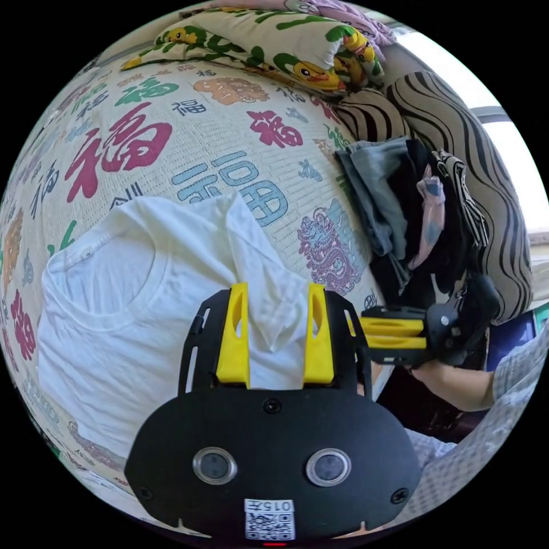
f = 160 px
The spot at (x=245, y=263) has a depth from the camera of 179 millimeters.
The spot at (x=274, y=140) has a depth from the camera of 217 millimeters.
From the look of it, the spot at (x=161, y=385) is 130 millimeters from the camera.
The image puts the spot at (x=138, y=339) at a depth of 125 millimeters.
